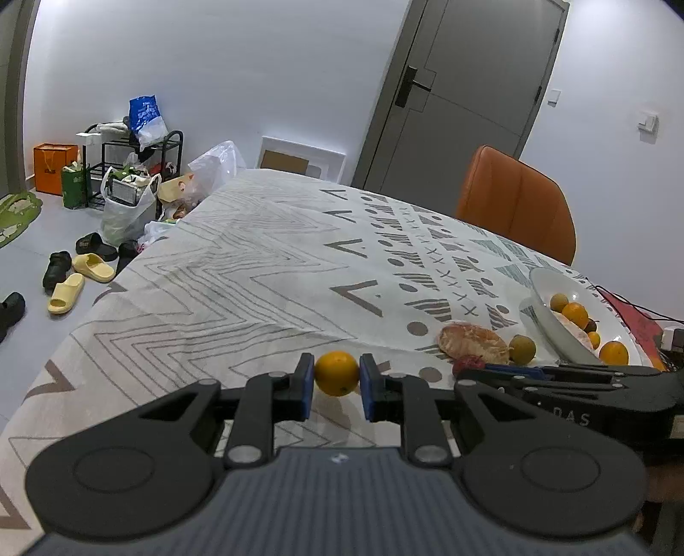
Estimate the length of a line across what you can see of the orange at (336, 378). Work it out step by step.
True span: about 2.1 cm
Edge pixels: (336, 350), (336, 397)
Span in pixels = 397 - 350 = 47 px
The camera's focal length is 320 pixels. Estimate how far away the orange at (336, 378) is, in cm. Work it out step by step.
Depth = focal length * true span / span in pixels = 320 * 2.1 / 47 = 14.3 cm
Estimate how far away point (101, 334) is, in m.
0.155
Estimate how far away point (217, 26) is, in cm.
115.7
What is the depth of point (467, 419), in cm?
7.8
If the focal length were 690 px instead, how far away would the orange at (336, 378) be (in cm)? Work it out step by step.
Depth = focal length * true span / span in pixels = 690 * 2.1 / 47 = 30.8 cm
